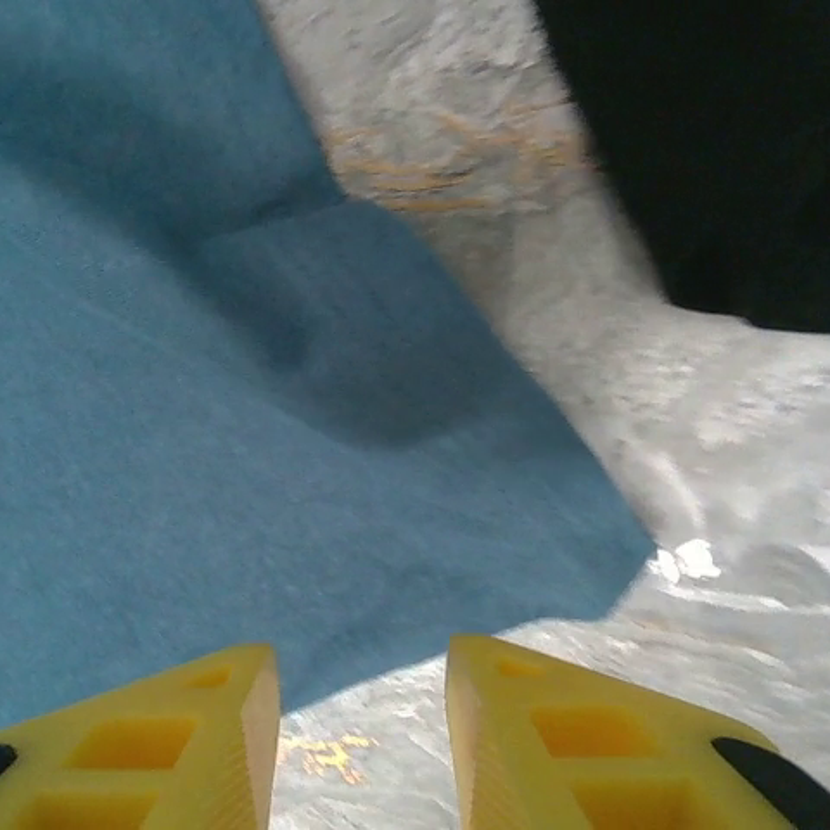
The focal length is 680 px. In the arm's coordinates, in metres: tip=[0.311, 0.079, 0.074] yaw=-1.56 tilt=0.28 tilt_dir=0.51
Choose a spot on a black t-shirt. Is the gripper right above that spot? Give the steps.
Black t-shirt: pixel (751, 140)
Spot straight below the gripper: (397, 522)
Offset right in the picture ≈ 0.065 m
Offset up in the picture ≈ 0.076 m
Picture right, in the arm's axes = (cos(yaw), sin(yaw)) = (cos(-1.56), sin(-1.56)) = (0.011, -1.000)
Picture up, in the arm's axes = (-sin(yaw), cos(yaw)) = (1.000, 0.011)
Move = offset right × picture right + offset up × picture up = 0.065 × (0.011, -1.000) + 0.076 × (1.000, 0.011) = (0.077, -0.064) m
Target = tip + move = (0.311, 0.079) + (0.077, -0.064) = (0.388, 0.015) m
Length of the move = √(0.077² + (-0.064)²) = 0.100 m
Lined up (within 0.02 m)? 0.100 ≥ 0.02, so no
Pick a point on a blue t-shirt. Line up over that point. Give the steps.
Blue t-shirt: pixel (61, 383)
Spot straight below the gripper: (397, 522)
Offset right in the picture ≈ -0.076 m
Offset up in the picture ≈ 0.032 m
Picture right, in the arm's axes = (cos(yaw), sin(yaw)) = (cos(-1.56), sin(-1.56)) = (0.011, -1.000)
Picture up, in the arm's axes = (-sin(yaw), cos(yaw)) = (1.000, 0.011)
Move = offset right × picture right + offset up × picture up = -0.076 × (0.011, -1.000) + 0.032 × (1.000, 0.011) = (0.031, 0.076) m
Target = tip + move = (0.311, 0.079) + (0.031, 0.076) = (0.342, 0.155) m
Length of the move = √(0.031² + 0.076²) = 0.082 m
Lined up already (within 0.02 m)? 0.082 ≥ 0.02, so no
